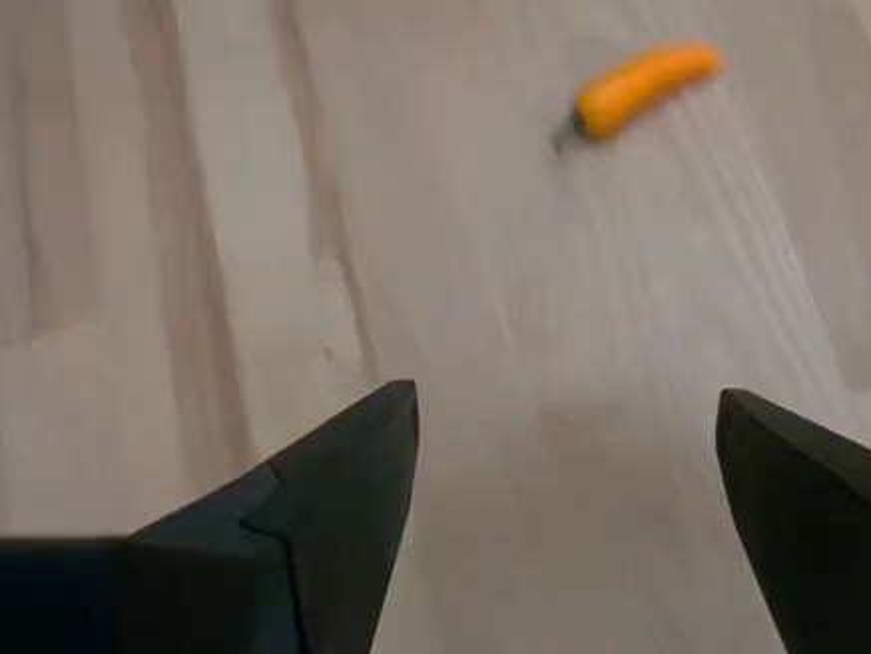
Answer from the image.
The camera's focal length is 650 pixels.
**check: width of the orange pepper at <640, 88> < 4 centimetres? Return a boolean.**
True

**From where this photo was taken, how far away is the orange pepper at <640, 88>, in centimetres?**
20.7 centimetres.

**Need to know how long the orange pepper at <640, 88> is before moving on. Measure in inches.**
2.3 inches.

